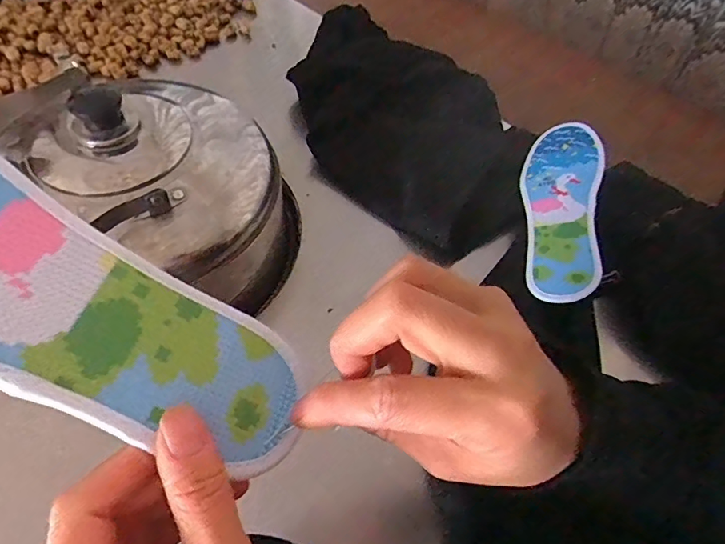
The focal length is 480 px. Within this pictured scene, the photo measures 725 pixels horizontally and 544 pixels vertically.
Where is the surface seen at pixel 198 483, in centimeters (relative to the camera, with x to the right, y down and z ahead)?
(-5.2, 6.7, 15.3)

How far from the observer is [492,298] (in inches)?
6.91

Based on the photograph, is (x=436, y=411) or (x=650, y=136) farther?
(x=650, y=136)

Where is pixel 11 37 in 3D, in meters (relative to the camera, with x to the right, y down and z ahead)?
(-0.443, -0.296, 0.608)

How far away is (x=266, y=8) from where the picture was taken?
74.1 cm

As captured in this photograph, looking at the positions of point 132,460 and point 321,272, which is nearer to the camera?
point 132,460

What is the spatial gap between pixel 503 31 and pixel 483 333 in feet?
4.253

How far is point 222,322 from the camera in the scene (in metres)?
0.190

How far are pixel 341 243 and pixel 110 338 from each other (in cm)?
33.7

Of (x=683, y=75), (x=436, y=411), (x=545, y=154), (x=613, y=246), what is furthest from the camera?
(x=683, y=75)

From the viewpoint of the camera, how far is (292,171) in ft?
1.781

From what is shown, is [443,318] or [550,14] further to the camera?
[550,14]

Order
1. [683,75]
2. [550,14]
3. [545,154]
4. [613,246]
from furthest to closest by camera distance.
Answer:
[550,14] > [683,75] > [545,154] > [613,246]

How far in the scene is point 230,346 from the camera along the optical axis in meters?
0.187

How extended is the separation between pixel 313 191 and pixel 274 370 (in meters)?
0.362

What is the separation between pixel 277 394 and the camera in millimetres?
191

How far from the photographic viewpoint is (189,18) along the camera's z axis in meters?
0.678

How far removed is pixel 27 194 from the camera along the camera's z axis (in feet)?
0.550

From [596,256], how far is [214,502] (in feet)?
1.231

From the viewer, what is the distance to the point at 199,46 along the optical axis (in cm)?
66.5

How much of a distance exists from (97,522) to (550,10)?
4.282 feet

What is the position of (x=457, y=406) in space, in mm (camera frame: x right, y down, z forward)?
(30, 42, 152)

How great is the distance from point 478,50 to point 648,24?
0.417m
